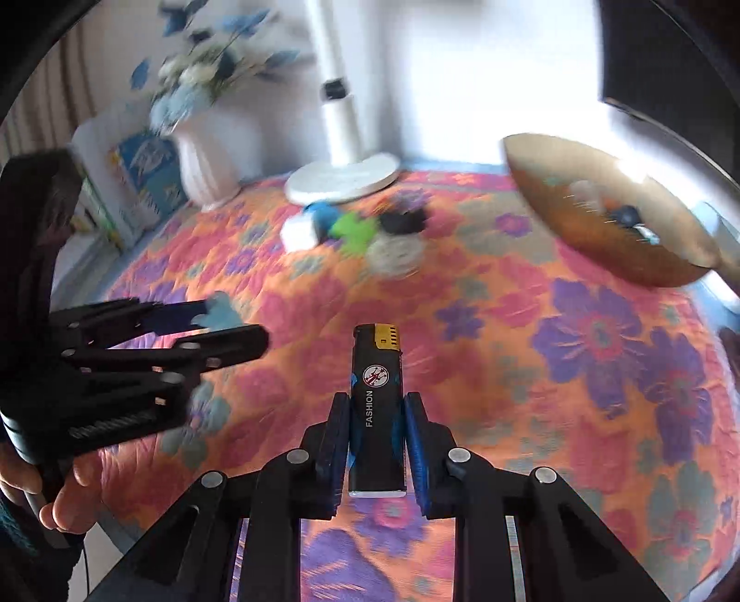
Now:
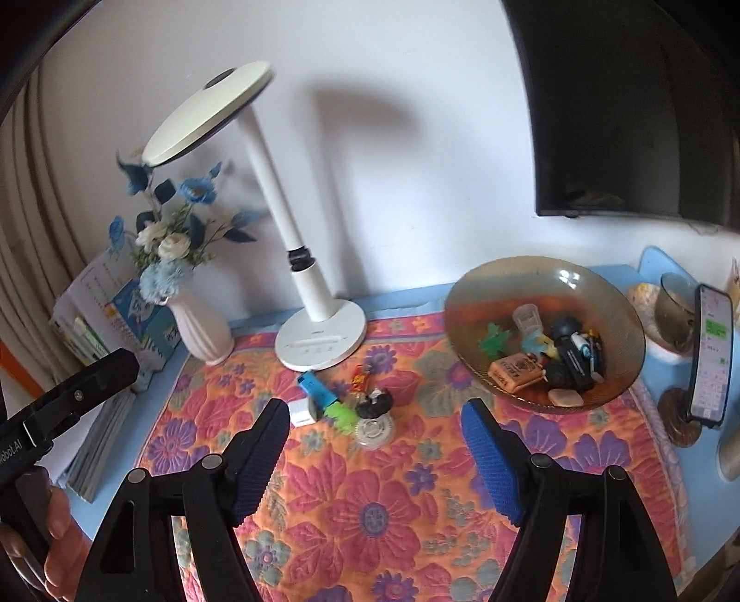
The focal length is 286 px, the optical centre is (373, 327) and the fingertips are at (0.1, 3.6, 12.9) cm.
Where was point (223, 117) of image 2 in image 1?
out of view
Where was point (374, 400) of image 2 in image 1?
[404, 213]
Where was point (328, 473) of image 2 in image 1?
[317, 303]
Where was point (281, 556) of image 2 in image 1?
[216, 420]
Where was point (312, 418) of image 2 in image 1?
[313, 240]
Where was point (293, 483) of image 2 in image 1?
[264, 314]
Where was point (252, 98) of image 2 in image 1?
out of view
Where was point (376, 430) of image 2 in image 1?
[399, 251]
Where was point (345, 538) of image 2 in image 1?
[322, 397]
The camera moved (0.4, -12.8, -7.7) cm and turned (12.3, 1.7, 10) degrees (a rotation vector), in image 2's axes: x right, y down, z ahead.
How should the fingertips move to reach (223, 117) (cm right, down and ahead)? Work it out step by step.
Same point in image 1: out of view, so can't triangulate
Depth by eye ≈ 15.6 cm
Right of the camera ≈ -11.8 cm
Down from the camera ≈ -16.5 cm
From the fingertips = (right, down, depth) − fingertips = (-11.8, -16.5, 15.6) − (0.1, 3.6, 12.9) = (-11.9, -20.1, 2.7) cm
Is that point where the fingertips would close? no
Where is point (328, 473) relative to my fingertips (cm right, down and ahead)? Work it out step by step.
Same point in image 1: (317, 303)
Lens distortion: too large to triangulate
Depth by eye ≈ 28.4 cm
Right of the camera ≈ -5.0 cm
Down from the camera ≈ 16.1 cm
From the fingertips = (right, down, depth) − fingertips = (-5.0, 16.1, 28.4) − (0.1, 3.6, 12.9) = (-5.1, 12.5, 15.5) cm
Is that point where the fingertips would close? no
